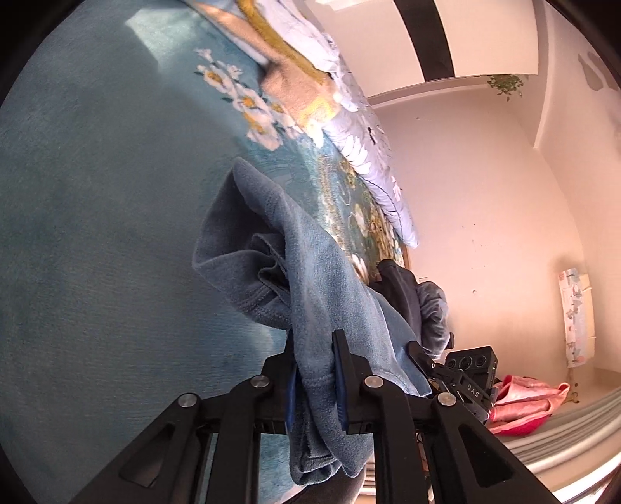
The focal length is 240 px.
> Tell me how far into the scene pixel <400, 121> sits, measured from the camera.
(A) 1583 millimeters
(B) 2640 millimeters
(B)
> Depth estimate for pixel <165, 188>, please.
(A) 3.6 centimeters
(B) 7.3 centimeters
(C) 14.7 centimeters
(C)
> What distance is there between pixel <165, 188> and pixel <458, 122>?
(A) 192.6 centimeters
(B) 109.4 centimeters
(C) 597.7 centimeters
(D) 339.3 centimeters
(D)
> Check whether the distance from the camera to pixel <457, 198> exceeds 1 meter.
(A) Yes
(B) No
(A)
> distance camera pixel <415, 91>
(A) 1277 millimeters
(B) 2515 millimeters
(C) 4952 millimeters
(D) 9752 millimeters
(B)
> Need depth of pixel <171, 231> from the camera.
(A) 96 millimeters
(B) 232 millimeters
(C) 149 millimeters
(C)
